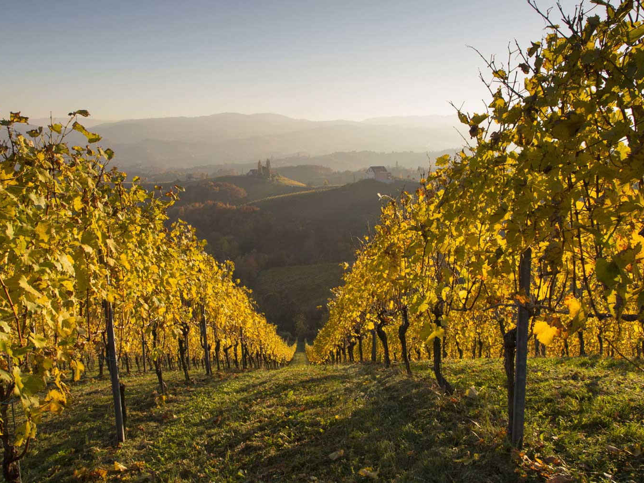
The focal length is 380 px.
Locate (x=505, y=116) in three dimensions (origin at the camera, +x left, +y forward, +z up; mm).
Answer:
(-1197, 2450, 815)

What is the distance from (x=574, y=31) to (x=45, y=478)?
7964mm

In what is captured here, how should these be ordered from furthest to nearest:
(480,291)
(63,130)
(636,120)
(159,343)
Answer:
(159,343) > (63,130) > (480,291) > (636,120)

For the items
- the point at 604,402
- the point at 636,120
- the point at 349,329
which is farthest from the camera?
the point at 349,329

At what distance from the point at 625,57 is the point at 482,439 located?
4318 mm

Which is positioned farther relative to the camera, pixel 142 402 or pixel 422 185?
pixel 142 402

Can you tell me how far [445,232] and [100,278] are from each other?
15.2ft

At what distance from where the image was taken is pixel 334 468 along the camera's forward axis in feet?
15.8

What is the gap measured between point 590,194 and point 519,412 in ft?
9.35

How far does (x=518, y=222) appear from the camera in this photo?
2.20 m

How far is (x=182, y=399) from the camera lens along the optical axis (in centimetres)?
967

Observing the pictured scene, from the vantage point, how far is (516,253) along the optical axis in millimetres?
2389

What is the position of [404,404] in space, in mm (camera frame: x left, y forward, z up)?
(-1514, 6916, -2999)

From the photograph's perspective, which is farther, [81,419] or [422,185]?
[81,419]

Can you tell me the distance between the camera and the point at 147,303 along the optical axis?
22.1ft

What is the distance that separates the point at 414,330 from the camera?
12.0 metres

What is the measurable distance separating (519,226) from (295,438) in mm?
5269

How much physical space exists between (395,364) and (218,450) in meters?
8.21

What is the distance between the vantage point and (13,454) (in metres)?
4.51

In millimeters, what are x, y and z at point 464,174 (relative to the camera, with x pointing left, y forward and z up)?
(-1426, 3763, 664)

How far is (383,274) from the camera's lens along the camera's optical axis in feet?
16.7

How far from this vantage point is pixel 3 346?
1.86 m

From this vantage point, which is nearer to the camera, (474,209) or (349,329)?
(474,209)
